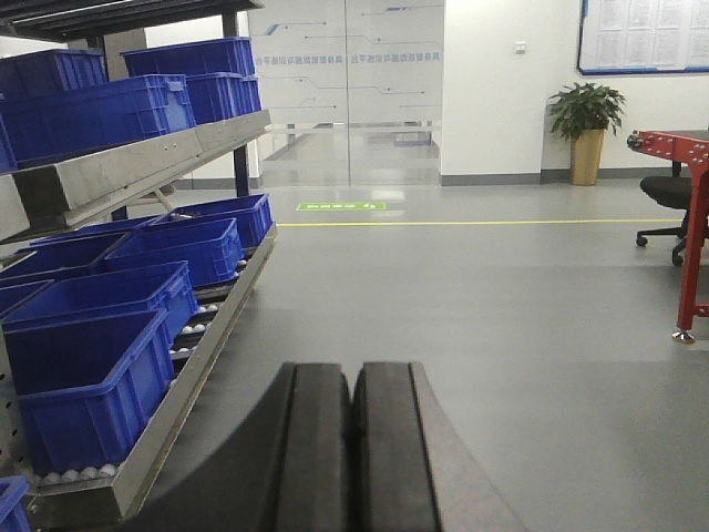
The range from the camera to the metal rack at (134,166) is 1.03 metres.
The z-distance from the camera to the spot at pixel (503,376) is 1.90 metres.
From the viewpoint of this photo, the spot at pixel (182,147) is 1.31 metres away.
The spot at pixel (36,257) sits 2.03 metres from the camera.
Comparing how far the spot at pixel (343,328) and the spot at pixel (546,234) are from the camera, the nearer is the spot at pixel (343,328).
